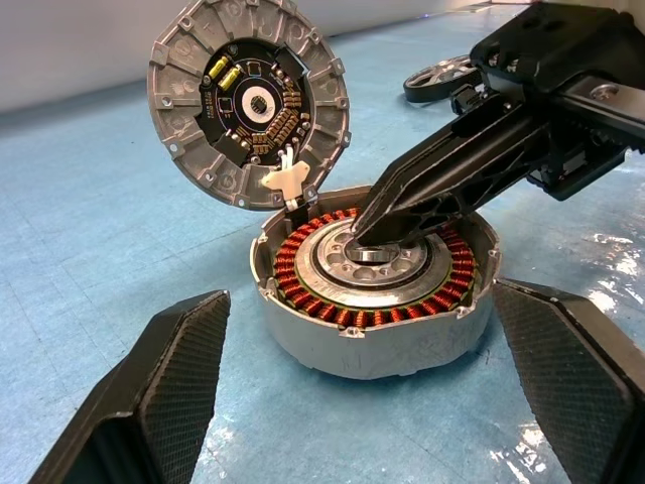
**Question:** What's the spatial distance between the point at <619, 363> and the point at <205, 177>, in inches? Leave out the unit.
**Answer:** 5.5

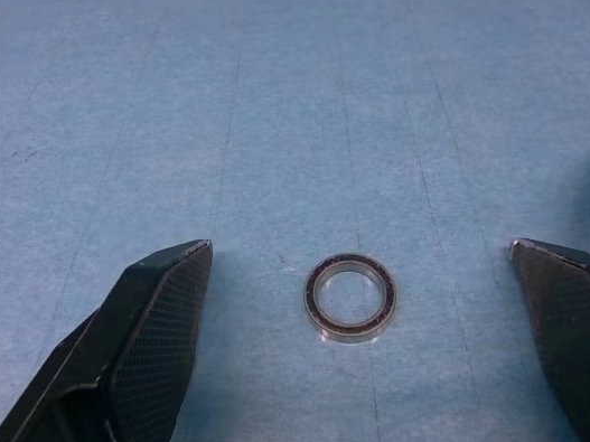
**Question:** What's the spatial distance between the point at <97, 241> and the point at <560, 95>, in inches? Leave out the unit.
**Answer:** 5.8

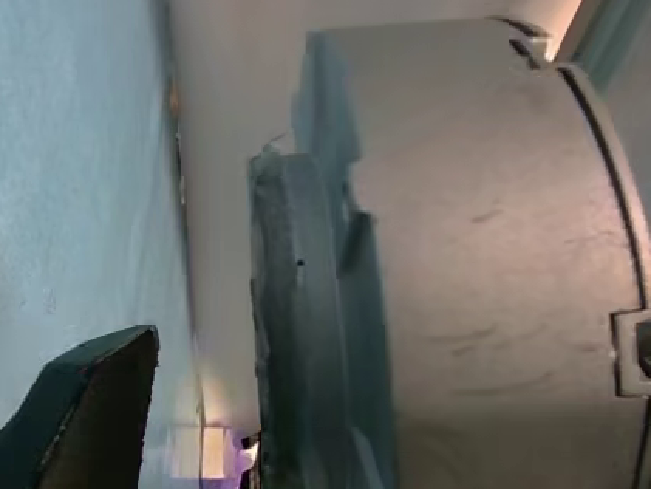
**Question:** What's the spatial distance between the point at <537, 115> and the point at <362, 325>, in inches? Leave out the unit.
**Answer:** 1.3

